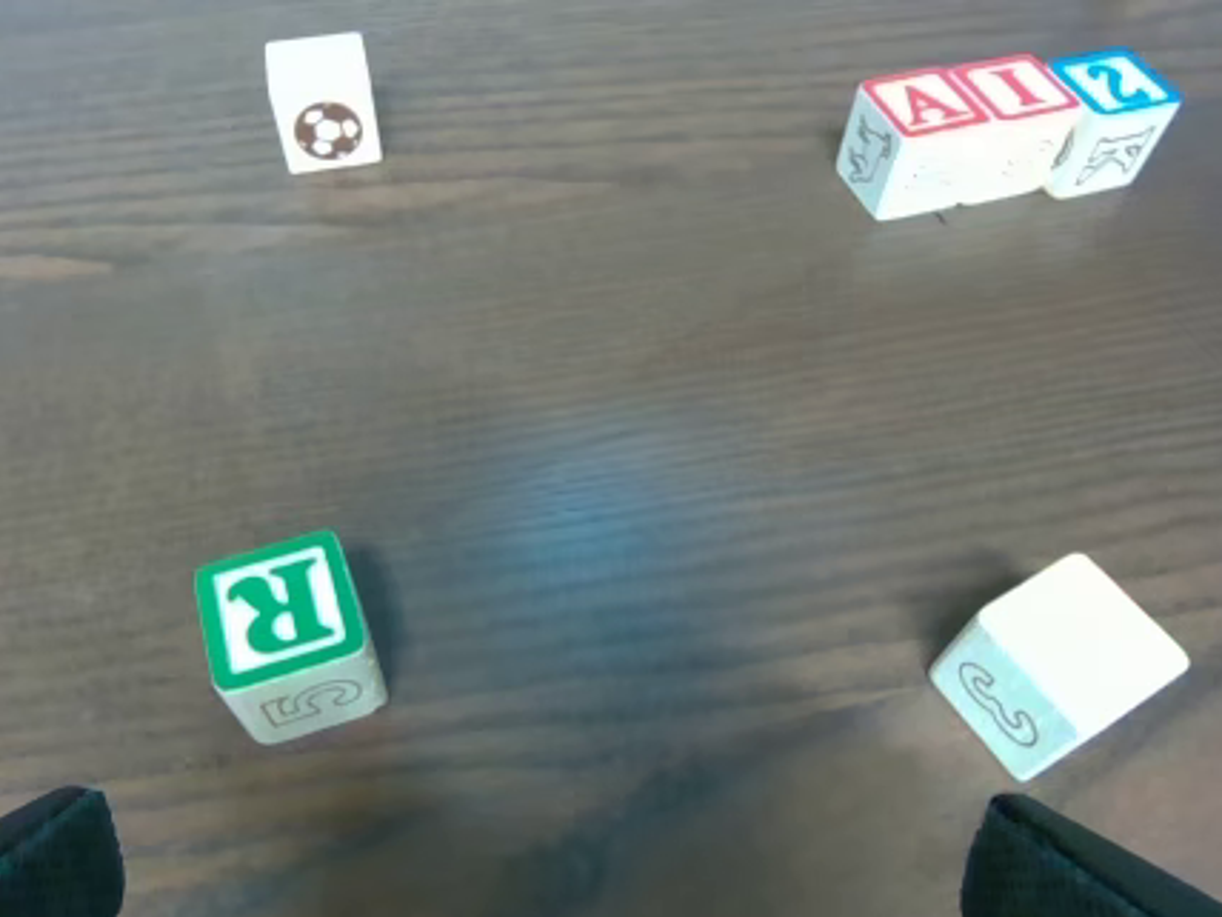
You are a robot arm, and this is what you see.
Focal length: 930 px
Input: If you cropped inward from the right edge of this photo, which would be cut off first, the white block at (321, 98) or the B-faced block at (917, 118)?
Output: the B-faced block
Input: Which way should the B-faced block at (917, 118) slide to get closer to the centre of the photo, left or right?
Output: left
Input: Which half of the photo should I crop off to keep the white block at (321, 98), right or left?
Output: right
